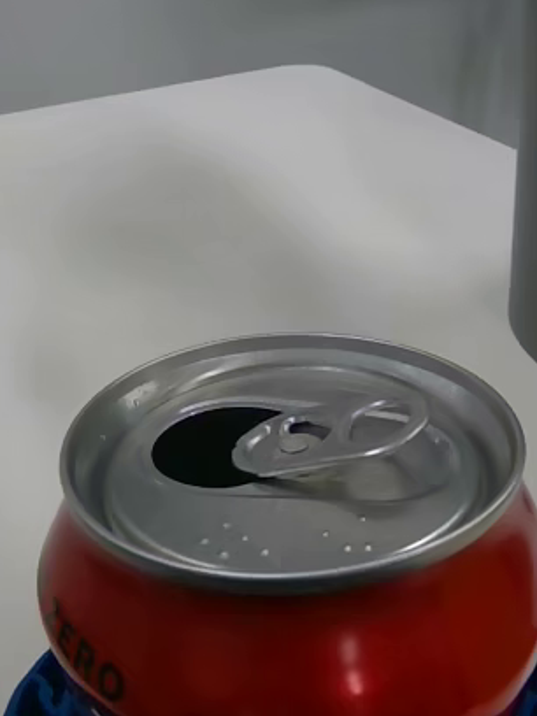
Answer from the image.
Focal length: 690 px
Between point (153, 225) and point (214, 172), the one lying at greater depth is point (214, 172).
The depth of point (309, 162) is 57.6cm.
Going straight from point (309, 162) to point (158, 341) covers 28.3cm.
Behind point (158, 341), at a greater camera distance, sits point (416, 220), by 12.1cm.
Point (492, 93) lies at roughly 131.7cm from the camera.
In this image, the depth of point (2, 409) is roughly 30.8cm.
